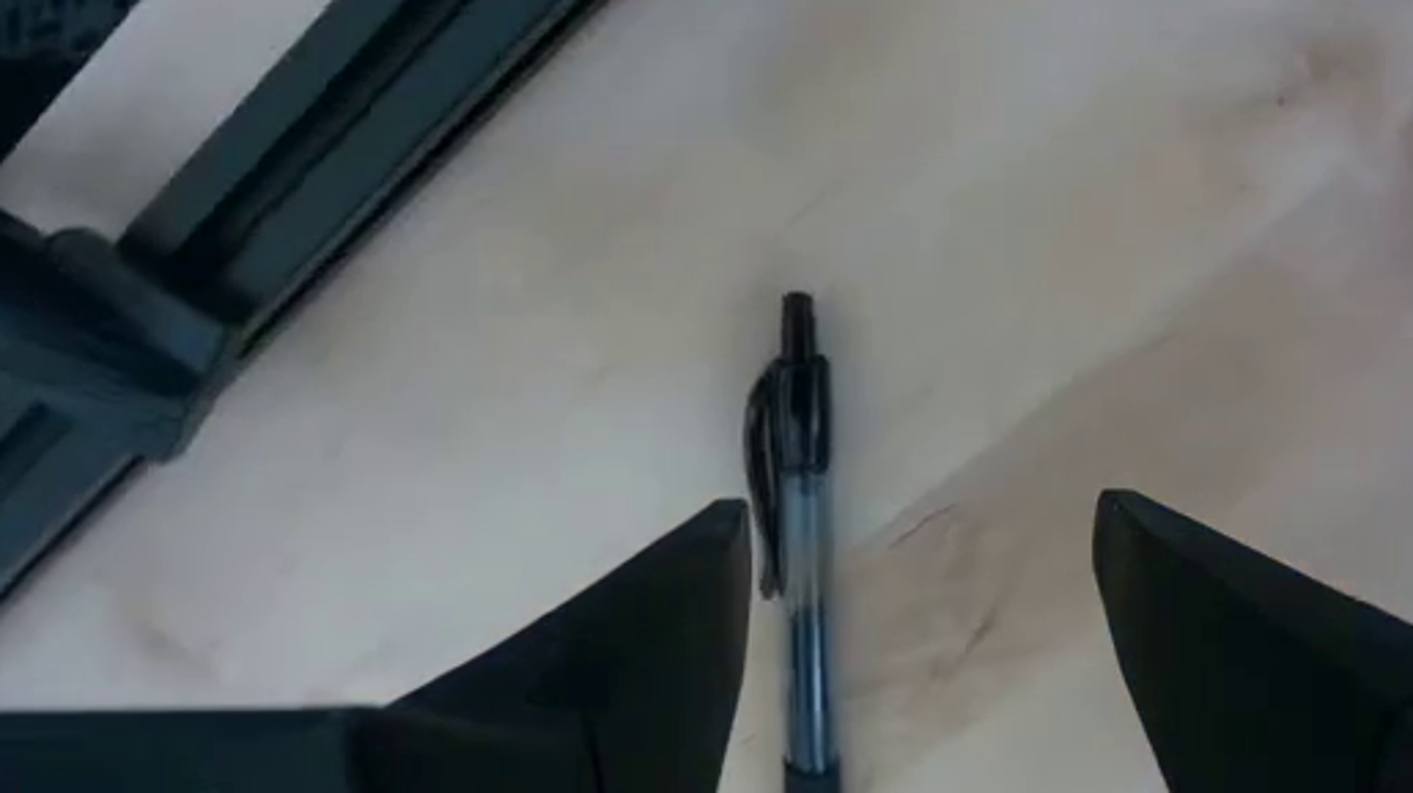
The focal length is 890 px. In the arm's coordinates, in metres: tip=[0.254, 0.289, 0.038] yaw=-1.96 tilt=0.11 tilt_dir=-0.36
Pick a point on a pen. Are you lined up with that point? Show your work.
Pen: at (794, 509)
Spot straight below the gripper: (899, 429)
Gap right in the image ≈ -0.018 m
Gap up in the image ≈ -0.013 m
Image right, in the arm's axes = (cos(yaw), sin(yaw)) = (cos(-1.96), sin(-1.96)) = (-0.379, -0.925)
Image up, in the arm's axes = (-sin(yaw), cos(yaw)) = (0.925, -0.379)
Move = gap right × image right + gap up × image up = -0.018 × (-0.379, -0.925) + (-0.013) × (0.925, -0.379) = (-0.005, 0.022) m
Goal = tip + move = (0.254, 0.289) + (-0.005, 0.022) = (0.249, 0.311) m
Length of the move = √((-0.005)² + 0.022²) = 0.023 m
Lined up (within 0.02 m)? 0.023 ≥ 0.02, so no
